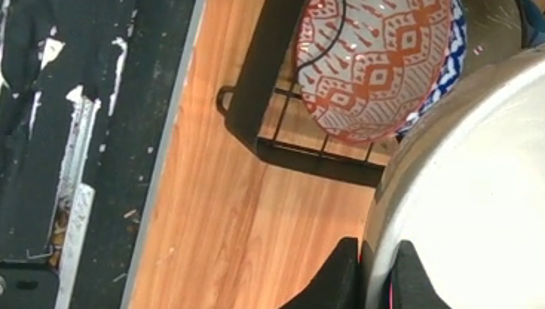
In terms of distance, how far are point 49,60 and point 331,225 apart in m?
0.219

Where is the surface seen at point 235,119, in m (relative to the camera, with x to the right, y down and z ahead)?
(-0.019, -0.020, 0.378)

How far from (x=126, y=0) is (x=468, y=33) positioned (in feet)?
0.627

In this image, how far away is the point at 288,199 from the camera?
0.459 meters

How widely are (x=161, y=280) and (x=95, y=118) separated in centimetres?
11.9

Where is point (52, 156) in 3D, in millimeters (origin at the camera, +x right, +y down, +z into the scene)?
(-121, 2, 393)

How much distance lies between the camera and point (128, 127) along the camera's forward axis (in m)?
0.406

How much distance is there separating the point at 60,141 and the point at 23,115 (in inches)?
0.94

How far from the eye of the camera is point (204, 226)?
1.454ft

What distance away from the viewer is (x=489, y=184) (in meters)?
0.163

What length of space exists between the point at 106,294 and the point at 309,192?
5.86 inches

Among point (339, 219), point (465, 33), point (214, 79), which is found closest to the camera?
point (465, 33)

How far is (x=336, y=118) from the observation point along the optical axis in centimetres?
37.5

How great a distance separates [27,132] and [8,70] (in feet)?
0.119

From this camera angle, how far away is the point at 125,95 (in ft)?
1.306

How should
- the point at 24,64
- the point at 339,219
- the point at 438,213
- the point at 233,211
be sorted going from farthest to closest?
the point at 339,219 → the point at 233,211 → the point at 24,64 → the point at 438,213

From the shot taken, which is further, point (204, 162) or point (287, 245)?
point (287, 245)

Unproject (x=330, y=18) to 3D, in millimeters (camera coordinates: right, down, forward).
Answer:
(36, -83, 392)

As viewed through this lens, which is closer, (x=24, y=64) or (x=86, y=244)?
(x=24, y=64)

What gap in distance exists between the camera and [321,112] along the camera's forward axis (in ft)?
1.262

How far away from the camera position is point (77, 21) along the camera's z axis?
0.373m

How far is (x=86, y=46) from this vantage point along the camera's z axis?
1.243 feet

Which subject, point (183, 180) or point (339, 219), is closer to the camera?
point (183, 180)
